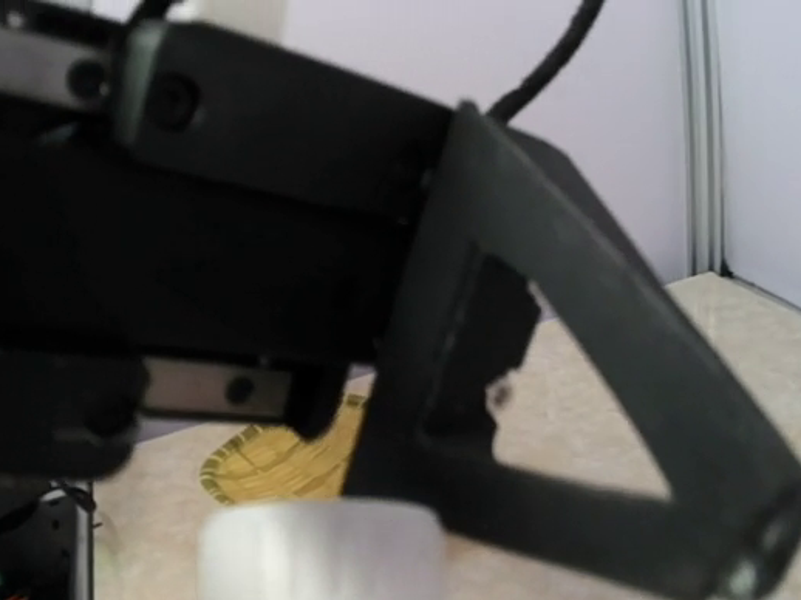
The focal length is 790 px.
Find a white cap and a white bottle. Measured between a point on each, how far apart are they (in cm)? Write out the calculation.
White cap: at (344, 560), depth ~ 8.0 cm
White bottle: at (323, 591), depth ~ 7.8 cm
Gap in the image plane ~ 0.3 cm
Depth gap = 8.0 - 7.8 = 0.2 cm
Straight-line distance = sqrt(gap in the image plane**2 + depth gap**2) = sqrt(0.3**2 + 0.2**2) = 0.4 cm
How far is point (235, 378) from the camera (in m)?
0.131
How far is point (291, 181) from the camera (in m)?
0.110
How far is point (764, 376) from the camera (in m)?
0.639
